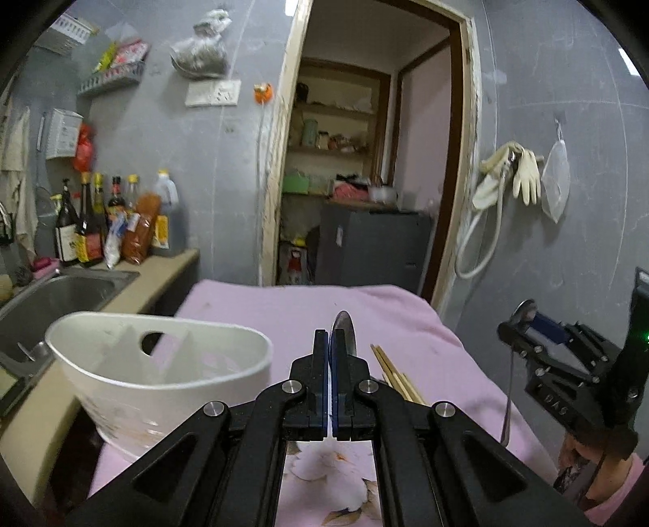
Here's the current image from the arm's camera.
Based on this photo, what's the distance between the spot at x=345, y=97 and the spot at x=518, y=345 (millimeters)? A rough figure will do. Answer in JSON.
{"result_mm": 2257}
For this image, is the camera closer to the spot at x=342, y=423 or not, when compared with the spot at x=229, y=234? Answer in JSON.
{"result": true}
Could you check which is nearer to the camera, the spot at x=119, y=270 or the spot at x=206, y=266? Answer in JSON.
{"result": "spot at x=119, y=270"}
